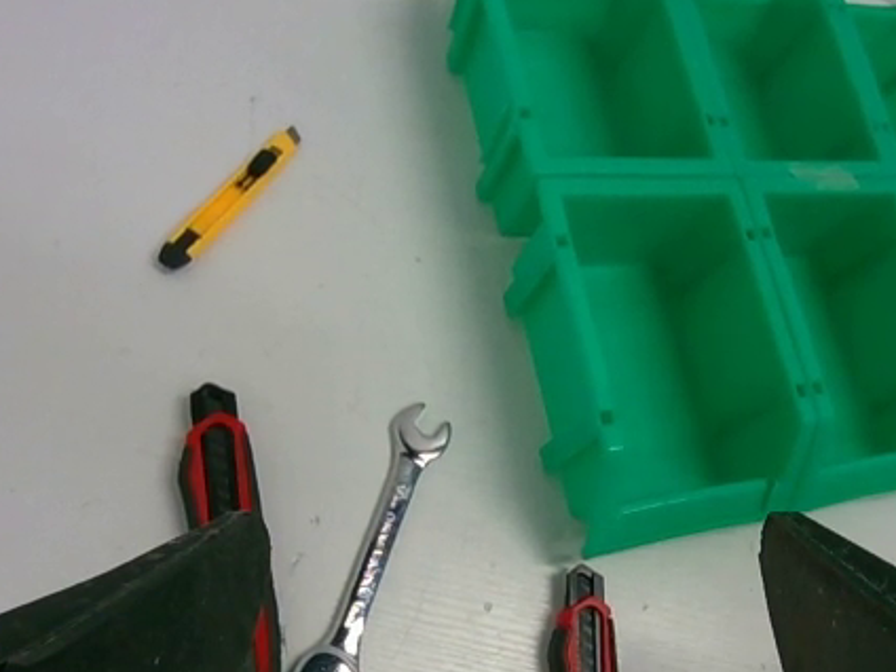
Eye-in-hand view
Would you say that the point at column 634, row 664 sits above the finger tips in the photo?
no
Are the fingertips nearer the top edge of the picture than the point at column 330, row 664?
yes
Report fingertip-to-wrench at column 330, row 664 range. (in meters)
0.249
